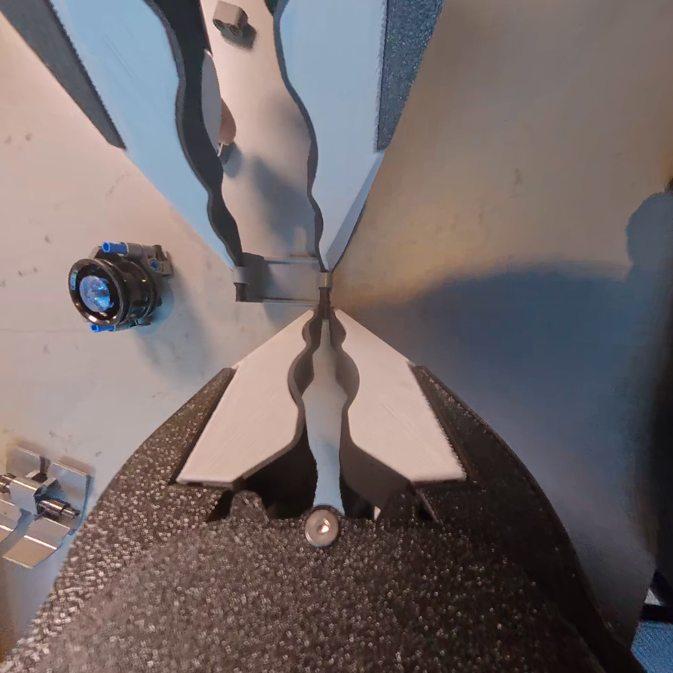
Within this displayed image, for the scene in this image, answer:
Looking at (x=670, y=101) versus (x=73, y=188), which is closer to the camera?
(x=670, y=101)

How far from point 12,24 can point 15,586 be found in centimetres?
31.0

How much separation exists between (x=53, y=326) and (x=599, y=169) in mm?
297

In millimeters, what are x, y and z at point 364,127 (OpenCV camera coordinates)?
(8, -60, 86)

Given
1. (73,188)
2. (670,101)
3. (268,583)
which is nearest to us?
(268,583)

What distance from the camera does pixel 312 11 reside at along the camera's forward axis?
0.218 feet

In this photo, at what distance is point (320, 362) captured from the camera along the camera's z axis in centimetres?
16.0

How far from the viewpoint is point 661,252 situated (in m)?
0.14

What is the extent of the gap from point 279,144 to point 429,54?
80 millimetres

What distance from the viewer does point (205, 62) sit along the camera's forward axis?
0.360 feet

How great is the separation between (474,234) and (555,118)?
0.194 ft

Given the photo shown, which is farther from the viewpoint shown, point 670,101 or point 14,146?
point 14,146

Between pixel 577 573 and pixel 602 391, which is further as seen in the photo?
pixel 602 391

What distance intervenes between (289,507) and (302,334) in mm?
111

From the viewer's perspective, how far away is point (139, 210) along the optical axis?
15.9cm

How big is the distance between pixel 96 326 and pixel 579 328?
0.778ft

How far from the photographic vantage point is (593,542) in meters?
0.16

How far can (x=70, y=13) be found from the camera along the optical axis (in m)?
0.07

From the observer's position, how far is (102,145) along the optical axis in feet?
0.52

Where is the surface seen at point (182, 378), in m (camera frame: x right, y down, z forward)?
(-0.089, 0.025, 0.167)

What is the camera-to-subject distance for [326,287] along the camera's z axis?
14.6cm

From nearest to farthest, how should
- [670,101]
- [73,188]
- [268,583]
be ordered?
[268,583], [670,101], [73,188]

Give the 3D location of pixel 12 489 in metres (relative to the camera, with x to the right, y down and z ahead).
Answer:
(-0.191, 0.090, 0.167)
